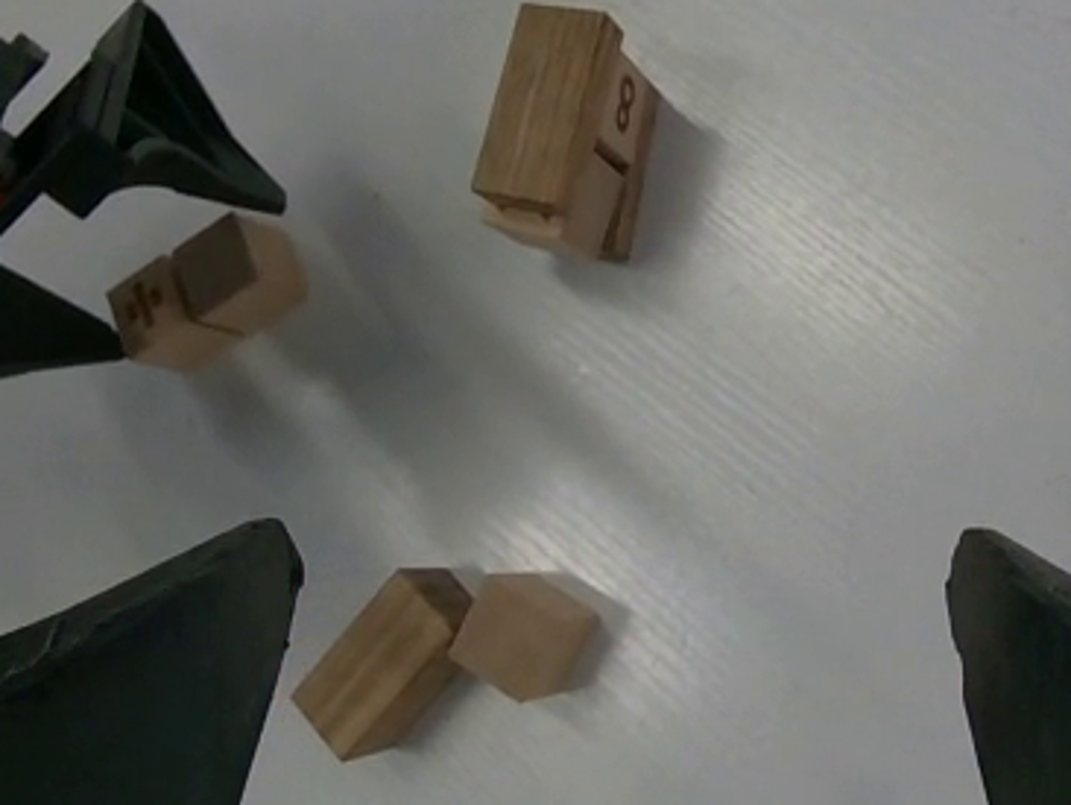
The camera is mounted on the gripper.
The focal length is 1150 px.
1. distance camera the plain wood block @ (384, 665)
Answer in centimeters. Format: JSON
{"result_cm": 36.7}
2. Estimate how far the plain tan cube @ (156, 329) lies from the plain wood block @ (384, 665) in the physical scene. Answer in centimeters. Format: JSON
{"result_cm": 15.3}
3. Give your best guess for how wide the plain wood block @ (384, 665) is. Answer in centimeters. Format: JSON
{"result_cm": 3.5}
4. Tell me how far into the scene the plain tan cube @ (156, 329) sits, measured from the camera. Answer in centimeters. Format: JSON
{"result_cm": 41.4}
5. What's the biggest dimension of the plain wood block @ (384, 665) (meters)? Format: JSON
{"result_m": 0.064}
